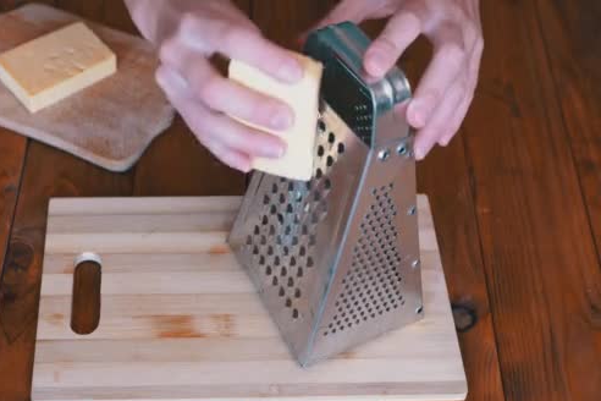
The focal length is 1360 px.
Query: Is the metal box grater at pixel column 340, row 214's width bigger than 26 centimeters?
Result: No.
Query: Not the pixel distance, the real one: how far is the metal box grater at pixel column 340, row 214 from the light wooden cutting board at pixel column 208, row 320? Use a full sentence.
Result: In the real scene, the metal box grater at pixel column 340, row 214 and the light wooden cutting board at pixel column 208, row 320 are separated by 13.5 centimeters, point to point.
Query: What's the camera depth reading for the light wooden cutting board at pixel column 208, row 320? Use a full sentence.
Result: By my estimate, the light wooden cutting board at pixel column 208, row 320 is 90.5 centimeters from the camera.
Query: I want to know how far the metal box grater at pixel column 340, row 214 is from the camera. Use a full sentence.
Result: The estimated depth of the metal box grater at pixel column 340, row 214 from the camera is 82.4 centimeters.
